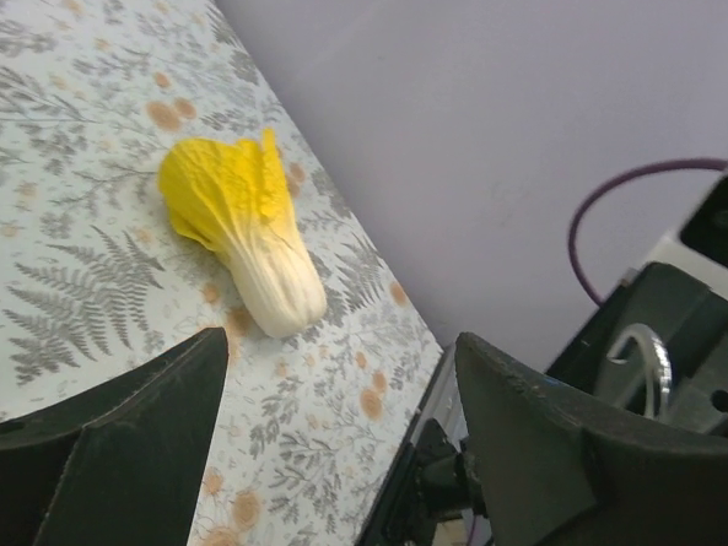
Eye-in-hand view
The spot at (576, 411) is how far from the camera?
About 0.084 meters
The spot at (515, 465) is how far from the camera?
About 0.098 meters
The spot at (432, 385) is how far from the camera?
About 0.713 meters
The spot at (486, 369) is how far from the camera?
About 0.117 meters
